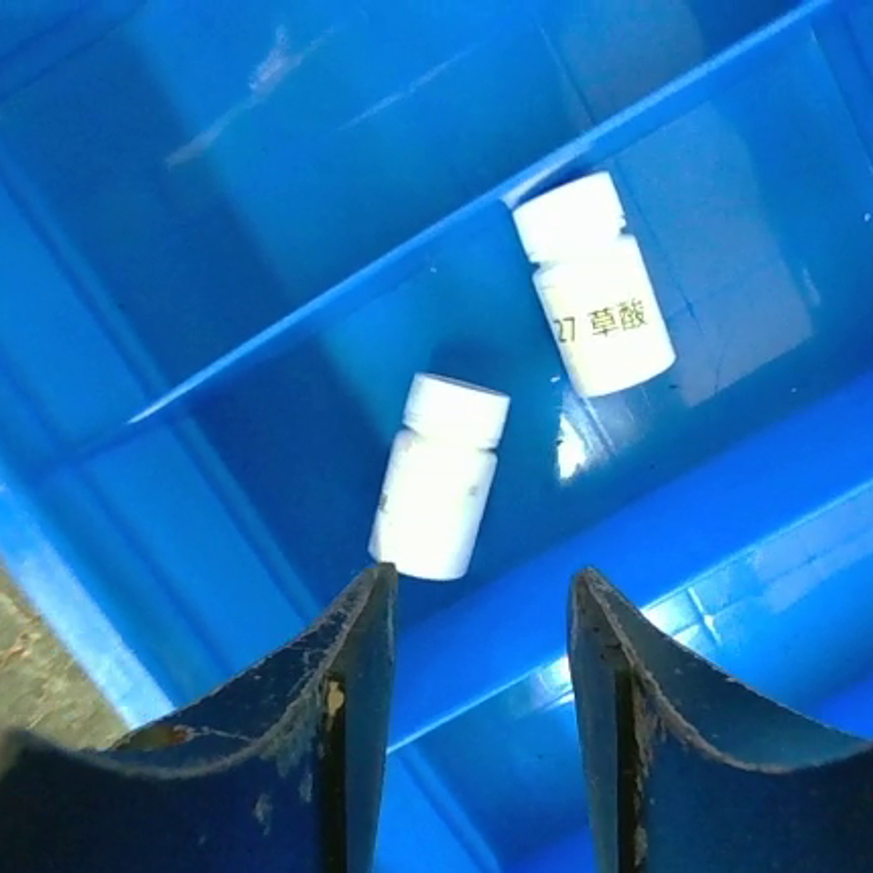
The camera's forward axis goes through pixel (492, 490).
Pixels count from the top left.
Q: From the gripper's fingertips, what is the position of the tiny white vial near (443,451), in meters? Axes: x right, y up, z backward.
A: (-0.009, 0.027, -0.036)
